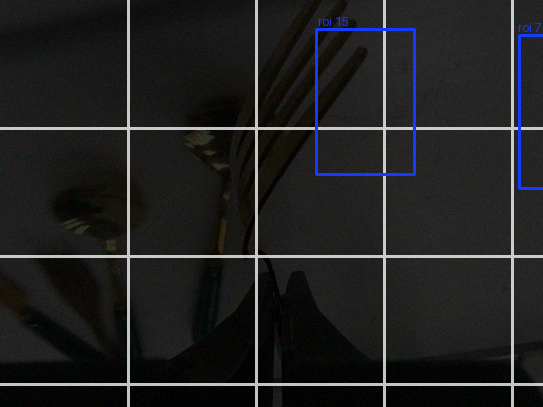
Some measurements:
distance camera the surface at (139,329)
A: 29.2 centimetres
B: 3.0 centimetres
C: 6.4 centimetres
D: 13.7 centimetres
A
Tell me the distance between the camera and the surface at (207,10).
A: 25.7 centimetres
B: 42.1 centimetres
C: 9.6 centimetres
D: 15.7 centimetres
D
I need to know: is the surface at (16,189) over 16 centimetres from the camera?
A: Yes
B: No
A
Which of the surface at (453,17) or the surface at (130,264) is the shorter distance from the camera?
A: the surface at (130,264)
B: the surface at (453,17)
B
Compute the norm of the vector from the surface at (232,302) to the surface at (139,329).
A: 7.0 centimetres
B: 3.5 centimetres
A
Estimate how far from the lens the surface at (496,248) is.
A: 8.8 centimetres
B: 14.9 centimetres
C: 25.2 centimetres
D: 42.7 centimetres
C
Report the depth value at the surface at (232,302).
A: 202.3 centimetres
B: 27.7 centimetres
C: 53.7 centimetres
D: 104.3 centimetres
B
